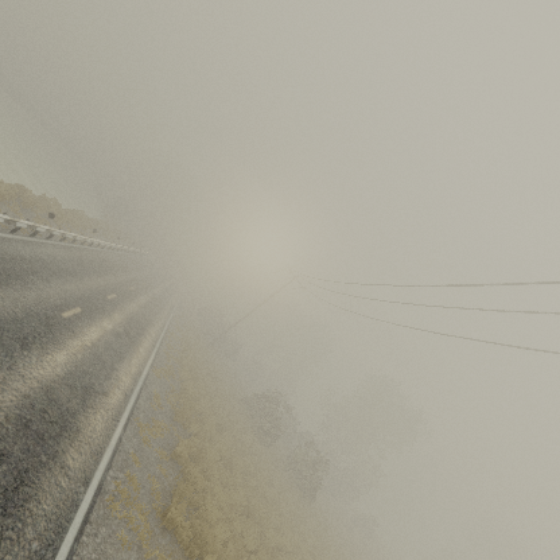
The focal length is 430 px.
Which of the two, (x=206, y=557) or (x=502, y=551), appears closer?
(x=206, y=557)

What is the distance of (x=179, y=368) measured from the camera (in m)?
26.1

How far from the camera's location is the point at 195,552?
10.8m

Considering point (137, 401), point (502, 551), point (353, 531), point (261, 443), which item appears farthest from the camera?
point (502, 551)

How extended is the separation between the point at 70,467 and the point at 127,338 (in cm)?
1109

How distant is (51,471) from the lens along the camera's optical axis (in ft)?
26.5

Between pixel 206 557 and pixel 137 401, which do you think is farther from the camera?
pixel 137 401

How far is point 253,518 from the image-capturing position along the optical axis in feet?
55.8

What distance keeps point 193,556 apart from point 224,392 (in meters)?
22.0

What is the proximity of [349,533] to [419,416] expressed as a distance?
1612cm

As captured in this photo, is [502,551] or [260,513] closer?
[260,513]

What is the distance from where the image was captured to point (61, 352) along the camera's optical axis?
1213cm

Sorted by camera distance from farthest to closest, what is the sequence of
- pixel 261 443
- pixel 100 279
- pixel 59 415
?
1. pixel 261 443
2. pixel 100 279
3. pixel 59 415

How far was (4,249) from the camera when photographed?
14.3m

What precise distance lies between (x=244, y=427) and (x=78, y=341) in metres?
18.5

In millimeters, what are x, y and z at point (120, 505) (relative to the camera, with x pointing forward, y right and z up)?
(9727, -3596, -5084)

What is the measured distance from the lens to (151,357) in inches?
835
